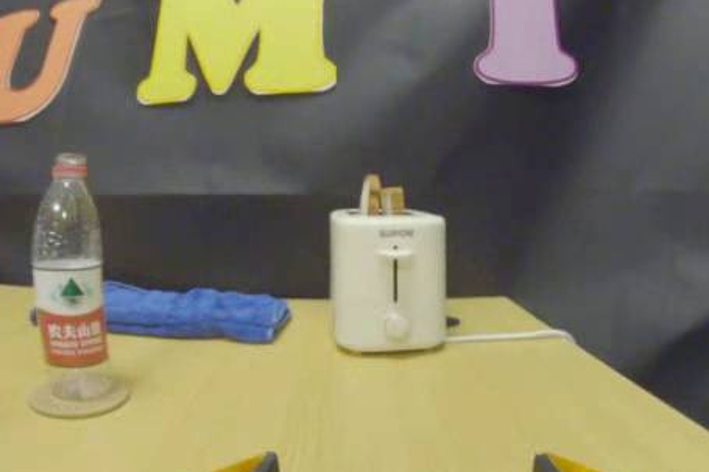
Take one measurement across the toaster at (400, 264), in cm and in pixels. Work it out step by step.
Physical span: about 12.6 cm
Edges: (329, 264), (446, 264)
Span in the image = 446 - 329 = 117 px
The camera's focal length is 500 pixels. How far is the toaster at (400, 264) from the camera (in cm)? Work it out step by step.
Distance from the camera = focal length * physical span / span in the image = 500 * 12.6 / 117 = 53.8 cm
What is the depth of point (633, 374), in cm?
70.9
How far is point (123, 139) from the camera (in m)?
0.717
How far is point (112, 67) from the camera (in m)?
0.716
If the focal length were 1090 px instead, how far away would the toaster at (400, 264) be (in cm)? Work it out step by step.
Distance from the camera = focal length * physical span / span in the image = 1090 * 12.6 / 117 = 117.4 cm
